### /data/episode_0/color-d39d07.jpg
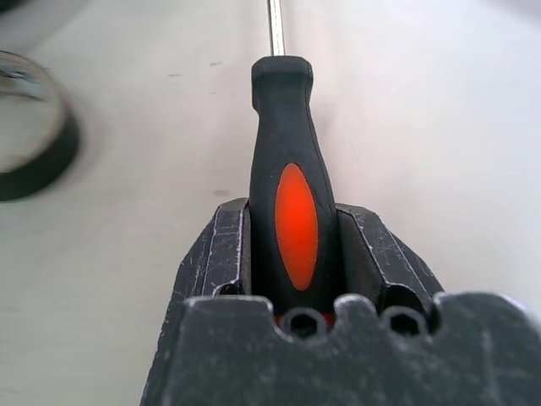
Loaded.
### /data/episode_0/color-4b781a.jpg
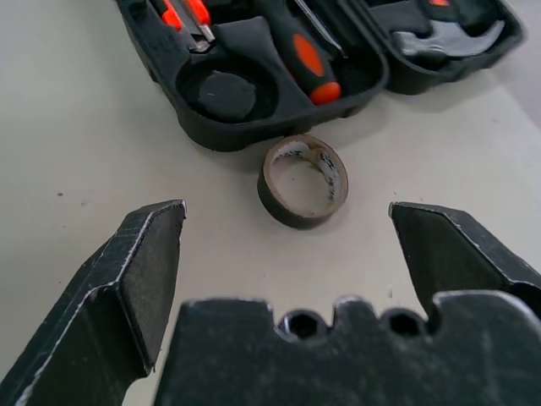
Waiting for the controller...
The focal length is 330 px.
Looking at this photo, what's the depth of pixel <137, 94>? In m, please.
0.200 meters.
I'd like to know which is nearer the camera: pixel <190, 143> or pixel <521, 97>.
Pixel <190, 143>.
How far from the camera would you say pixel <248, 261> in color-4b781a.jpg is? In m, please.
0.170 meters.
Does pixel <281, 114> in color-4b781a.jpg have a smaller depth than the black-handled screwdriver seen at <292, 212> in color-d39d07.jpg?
No.
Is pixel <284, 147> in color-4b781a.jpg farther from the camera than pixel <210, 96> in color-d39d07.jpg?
Yes.
